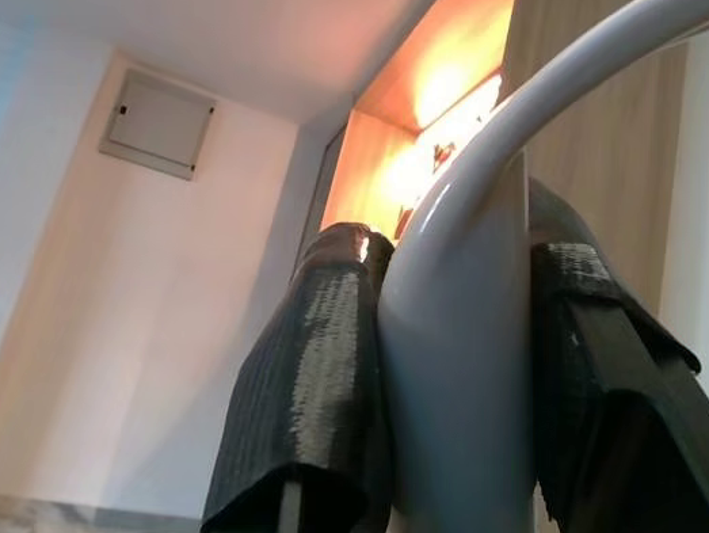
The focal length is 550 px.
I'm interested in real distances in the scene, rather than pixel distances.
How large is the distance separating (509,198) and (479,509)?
0.038 meters

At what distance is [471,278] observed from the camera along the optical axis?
63 millimetres

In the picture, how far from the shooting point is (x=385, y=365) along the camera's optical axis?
67 mm

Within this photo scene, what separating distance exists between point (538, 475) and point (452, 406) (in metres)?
0.016

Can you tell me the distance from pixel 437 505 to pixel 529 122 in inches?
1.89

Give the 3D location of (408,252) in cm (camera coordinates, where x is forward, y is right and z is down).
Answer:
(6.5, 0.6, -0.2)

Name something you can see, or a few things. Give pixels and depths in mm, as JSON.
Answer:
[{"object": "dustpan handle", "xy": [462, 376], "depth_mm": 65}]

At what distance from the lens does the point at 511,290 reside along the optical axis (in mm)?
64

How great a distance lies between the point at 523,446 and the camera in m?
0.068

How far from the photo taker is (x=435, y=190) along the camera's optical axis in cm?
6.6

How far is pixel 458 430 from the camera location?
2.59 inches

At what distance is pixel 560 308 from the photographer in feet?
0.208

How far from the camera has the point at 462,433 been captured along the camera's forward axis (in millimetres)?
66

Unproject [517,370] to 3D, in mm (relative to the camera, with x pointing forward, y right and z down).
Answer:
(66, 20, 13)
